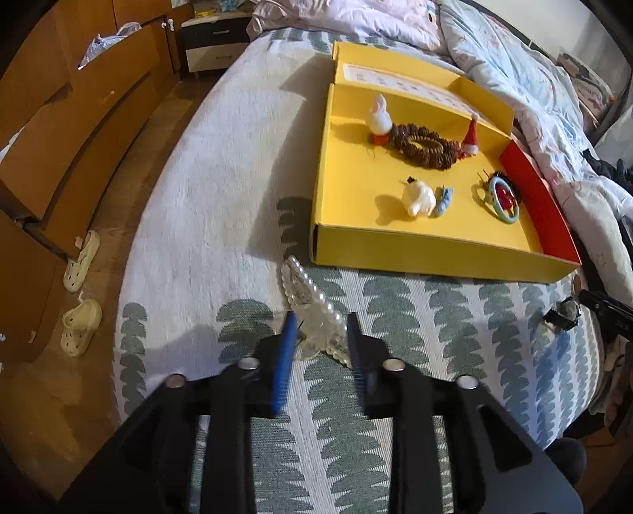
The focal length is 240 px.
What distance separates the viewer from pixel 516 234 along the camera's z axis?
23.9 centimetres

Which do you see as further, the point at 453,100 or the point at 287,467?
the point at 453,100

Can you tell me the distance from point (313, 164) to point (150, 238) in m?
0.20

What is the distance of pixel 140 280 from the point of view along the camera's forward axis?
0.644 feet

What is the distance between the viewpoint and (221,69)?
1095mm

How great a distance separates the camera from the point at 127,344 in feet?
0.55

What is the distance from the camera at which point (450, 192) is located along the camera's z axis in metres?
0.25

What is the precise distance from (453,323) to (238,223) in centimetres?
22.4

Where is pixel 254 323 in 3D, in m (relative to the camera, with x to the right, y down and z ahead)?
(-0.050, 0.051, 0.181)

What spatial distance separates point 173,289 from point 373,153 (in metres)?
0.27

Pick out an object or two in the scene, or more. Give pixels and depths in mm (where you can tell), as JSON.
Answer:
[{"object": "pearl hair clip", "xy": [313, 312], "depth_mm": 172}, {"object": "brown bead bracelet", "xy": [421, 146]}, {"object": "yellow box", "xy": [396, 255], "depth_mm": 185}, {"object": "teal bangle", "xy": [503, 198]}]

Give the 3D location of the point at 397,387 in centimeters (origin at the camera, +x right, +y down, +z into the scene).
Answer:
(2.5, 4.1, 6.7)

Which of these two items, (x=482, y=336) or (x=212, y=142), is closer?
(x=482, y=336)

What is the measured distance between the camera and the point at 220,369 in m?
0.16

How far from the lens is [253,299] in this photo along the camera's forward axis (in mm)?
188

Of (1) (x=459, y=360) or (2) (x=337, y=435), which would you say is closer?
(2) (x=337, y=435)

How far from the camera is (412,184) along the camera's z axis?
21.4 centimetres

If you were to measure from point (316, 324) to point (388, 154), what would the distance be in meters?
0.23
